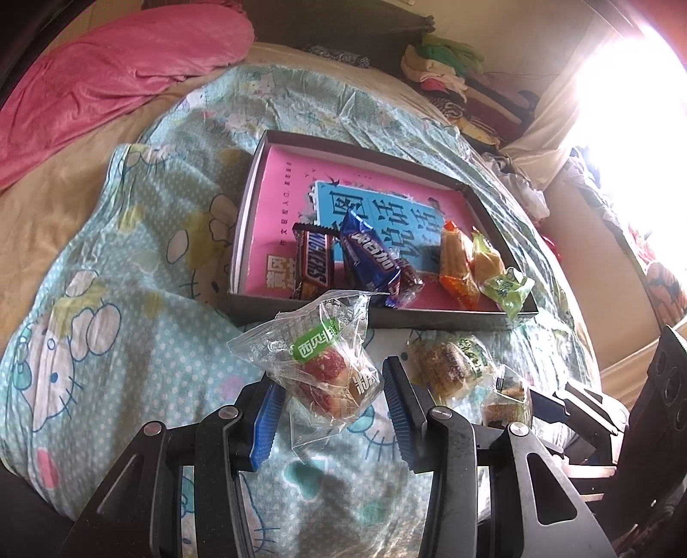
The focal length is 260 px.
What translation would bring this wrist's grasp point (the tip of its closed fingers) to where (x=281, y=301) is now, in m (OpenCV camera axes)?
(-0.032, -0.030, 0.018)

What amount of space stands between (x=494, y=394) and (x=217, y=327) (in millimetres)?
165

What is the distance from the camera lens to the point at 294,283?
18.8 cm

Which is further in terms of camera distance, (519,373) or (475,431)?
(519,373)

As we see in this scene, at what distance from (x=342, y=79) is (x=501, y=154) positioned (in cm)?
121.1

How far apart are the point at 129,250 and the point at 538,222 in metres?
1.718

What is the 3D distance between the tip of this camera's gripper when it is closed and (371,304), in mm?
47

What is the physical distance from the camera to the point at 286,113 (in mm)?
360

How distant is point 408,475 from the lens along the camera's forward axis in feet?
0.476

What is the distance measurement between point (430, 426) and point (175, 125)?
44.2 centimetres

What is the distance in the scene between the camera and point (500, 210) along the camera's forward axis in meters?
0.442

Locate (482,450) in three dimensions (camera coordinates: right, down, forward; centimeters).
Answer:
(4.4, 4.8, 6.2)

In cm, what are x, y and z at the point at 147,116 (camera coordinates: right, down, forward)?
(-32.3, -30.0, 28.2)

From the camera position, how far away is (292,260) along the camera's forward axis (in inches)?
8.02

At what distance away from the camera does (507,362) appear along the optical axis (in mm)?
233

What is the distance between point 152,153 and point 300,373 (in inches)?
10.13

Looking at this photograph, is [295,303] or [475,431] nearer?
[475,431]

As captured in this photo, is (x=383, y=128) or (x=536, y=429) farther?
(x=383, y=128)

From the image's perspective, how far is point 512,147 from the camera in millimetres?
1291

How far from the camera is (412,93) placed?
39.51 inches

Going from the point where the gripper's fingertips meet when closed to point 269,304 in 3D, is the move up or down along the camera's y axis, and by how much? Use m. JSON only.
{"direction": "up", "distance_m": 0.029}

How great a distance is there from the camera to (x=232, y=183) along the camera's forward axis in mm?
229

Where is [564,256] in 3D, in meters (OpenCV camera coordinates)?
(1.410, -0.236, 1.192)

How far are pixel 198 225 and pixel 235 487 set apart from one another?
19.8cm

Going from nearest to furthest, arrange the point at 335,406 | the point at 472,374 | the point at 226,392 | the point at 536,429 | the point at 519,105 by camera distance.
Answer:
the point at 335,406 → the point at 226,392 → the point at 472,374 → the point at 536,429 → the point at 519,105

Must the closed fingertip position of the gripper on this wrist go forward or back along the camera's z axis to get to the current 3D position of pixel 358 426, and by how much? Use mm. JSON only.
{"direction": "forward", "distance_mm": 23}

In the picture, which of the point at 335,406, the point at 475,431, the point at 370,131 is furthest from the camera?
the point at 370,131
